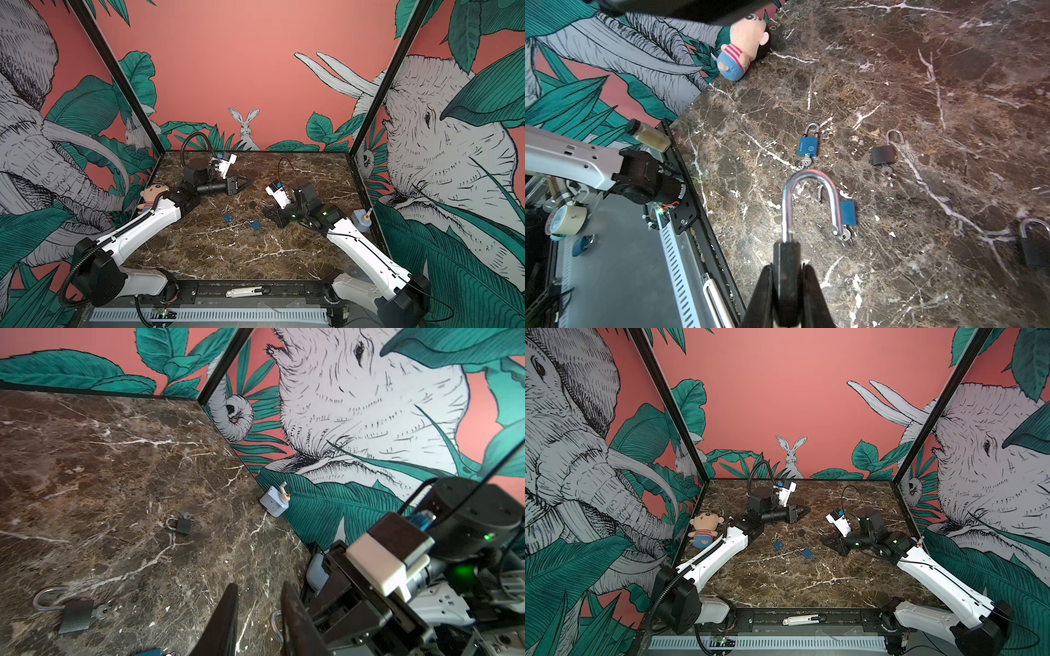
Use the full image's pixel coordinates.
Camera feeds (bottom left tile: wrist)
<question>If you stretched a string from pixel (95, 431) straight to pixel (288, 603), how long would it be?
A: 1053 millimeters
B: 490 millimeters</question>
<answer>B</answer>
<question>Nearer to camera: pixel (154, 548), or pixel (463, 450)?
A: pixel (154, 548)
B: pixel (463, 450)</question>
<answer>A</answer>
<question>What distance is pixel (95, 431) from the camera at?
A: 567 millimeters
B: 384 millimeters</question>
<answer>B</answer>
